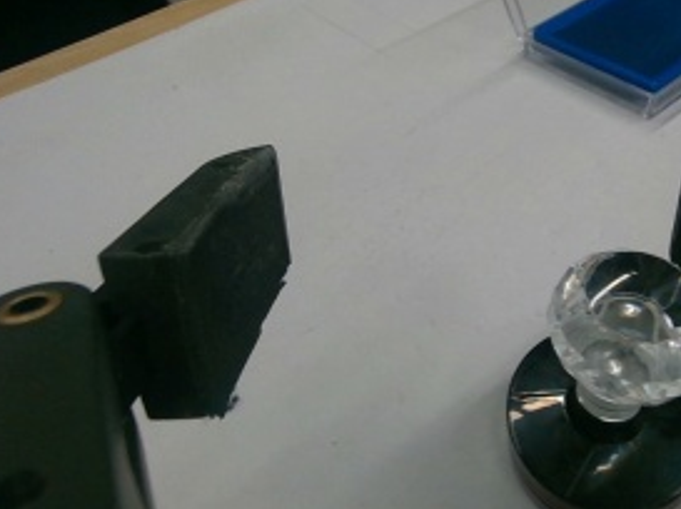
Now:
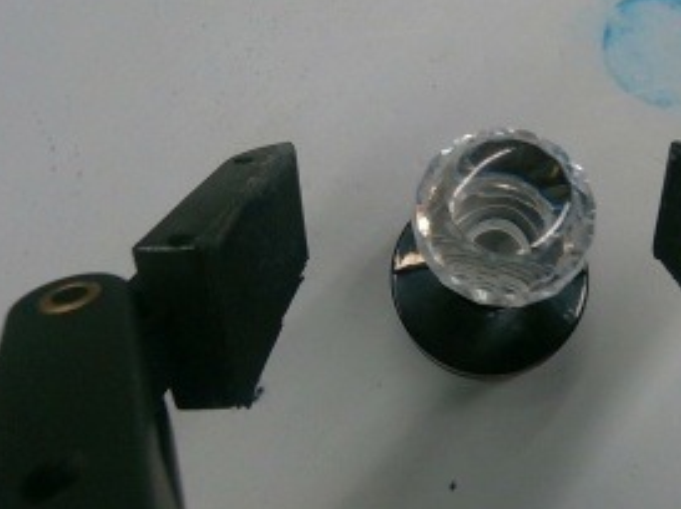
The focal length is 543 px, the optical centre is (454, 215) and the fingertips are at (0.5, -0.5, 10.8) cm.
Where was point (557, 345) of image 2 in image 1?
[678, 497]
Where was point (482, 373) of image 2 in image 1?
out of view
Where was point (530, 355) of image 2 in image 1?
[649, 497]
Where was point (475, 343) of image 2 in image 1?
[590, 473]
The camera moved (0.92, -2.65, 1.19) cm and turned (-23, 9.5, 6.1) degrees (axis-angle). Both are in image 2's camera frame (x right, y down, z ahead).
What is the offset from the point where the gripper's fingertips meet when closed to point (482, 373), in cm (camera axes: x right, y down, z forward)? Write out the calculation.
Match in image 1: out of view, so can't triangulate
Depth ≈ 14.6 cm
Right of the camera = (x - centre x) * depth / focal length = (482 - 454) * 14.6 / 543 = 0.8 cm
Down from the camera = (y - centre y) * depth / focal length = (373 - 215) * 14.6 / 543 = 4.2 cm
From the fingertips = (right, down, depth) - fingertips = (0.8, 4.2, 14.6) - (0.5, -0.5, 10.8) = (0.3, 4.7, 3.8) cm
Between the fingers? no
